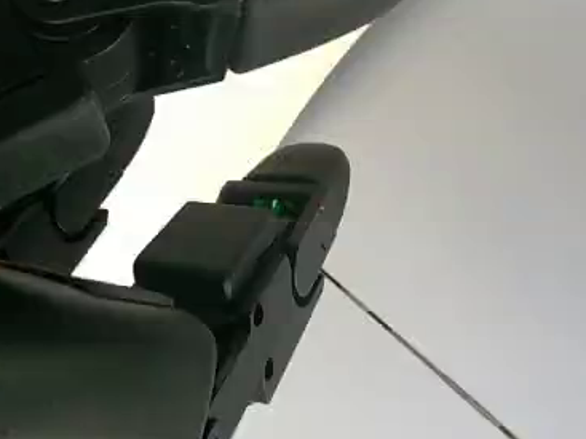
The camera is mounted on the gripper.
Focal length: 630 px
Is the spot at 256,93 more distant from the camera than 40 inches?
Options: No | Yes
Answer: No
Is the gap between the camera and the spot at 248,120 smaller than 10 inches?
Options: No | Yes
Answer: No
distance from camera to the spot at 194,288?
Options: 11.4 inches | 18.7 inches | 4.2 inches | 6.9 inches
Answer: 4.2 inches
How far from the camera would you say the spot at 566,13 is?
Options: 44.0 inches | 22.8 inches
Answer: 22.8 inches
